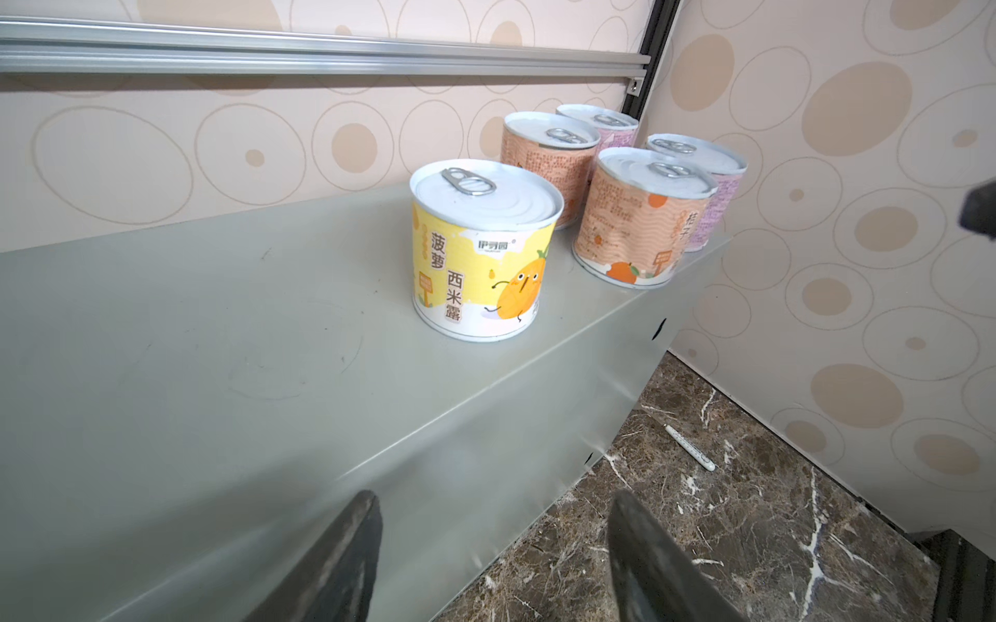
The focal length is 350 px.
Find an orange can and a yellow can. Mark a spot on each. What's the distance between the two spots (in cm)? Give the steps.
Orange can: pixel (648, 199), depth ~ 19.9 cm
Yellow can: pixel (485, 208), depth ~ 15.7 cm
Difference across the image ~ 9.3 cm
Depth difference = 19.9 - 15.7 = 4.2 cm
Straight-line distance = sqrt(difference across the image**2 + depth difference**2) = sqrt(9.3**2 + 4.2**2) = 10.2 cm
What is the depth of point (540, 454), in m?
0.28
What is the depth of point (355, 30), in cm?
37.8
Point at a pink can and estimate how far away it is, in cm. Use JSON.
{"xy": [724, 165], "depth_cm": 25.4}
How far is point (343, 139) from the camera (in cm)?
43.3
